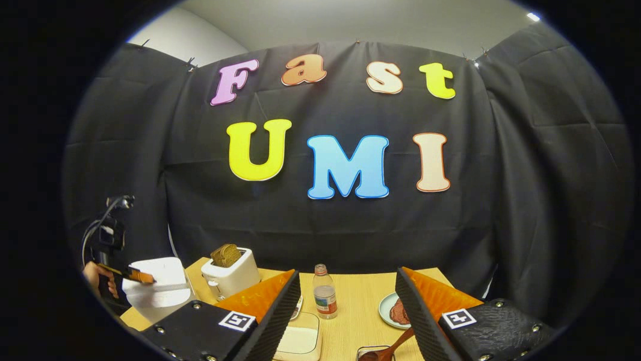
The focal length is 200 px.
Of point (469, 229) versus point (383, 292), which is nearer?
point (383, 292)

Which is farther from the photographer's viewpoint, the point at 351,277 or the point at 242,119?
the point at 242,119

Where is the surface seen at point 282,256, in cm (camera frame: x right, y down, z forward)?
(-18.6, 39.2, 82.7)

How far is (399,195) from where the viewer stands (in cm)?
77.5

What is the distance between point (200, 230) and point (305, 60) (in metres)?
1.142

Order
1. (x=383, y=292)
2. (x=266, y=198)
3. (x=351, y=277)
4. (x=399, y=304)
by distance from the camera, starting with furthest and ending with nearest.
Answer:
(x=266, y=198) → (x=351, y=277) → (x=383, y=292) → (x=399, y=304)

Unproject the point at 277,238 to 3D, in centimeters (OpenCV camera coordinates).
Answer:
(-20.3, 29.2, 83.2)

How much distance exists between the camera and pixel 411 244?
74.9cm

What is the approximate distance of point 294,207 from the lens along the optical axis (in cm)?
83.0

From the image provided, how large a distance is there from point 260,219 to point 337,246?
14.66 inches

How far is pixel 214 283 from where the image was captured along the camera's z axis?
1.457ft

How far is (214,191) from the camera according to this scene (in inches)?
33.68

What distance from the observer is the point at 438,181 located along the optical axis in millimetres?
750

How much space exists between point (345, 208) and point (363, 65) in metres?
0.834

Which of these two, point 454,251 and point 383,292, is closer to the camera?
point 383,292

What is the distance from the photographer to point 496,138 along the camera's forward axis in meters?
0.663

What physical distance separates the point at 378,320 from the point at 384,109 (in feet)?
3.095

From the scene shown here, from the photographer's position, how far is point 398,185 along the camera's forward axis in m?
0.778

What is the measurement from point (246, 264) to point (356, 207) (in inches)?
19.92

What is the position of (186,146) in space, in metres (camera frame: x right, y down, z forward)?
(-0.692, -0.206, 0.806)

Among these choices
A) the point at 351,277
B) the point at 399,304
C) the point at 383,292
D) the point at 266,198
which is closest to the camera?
the point at 399,304

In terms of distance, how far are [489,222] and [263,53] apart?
1607mm

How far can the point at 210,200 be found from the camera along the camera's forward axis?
0.857 metres
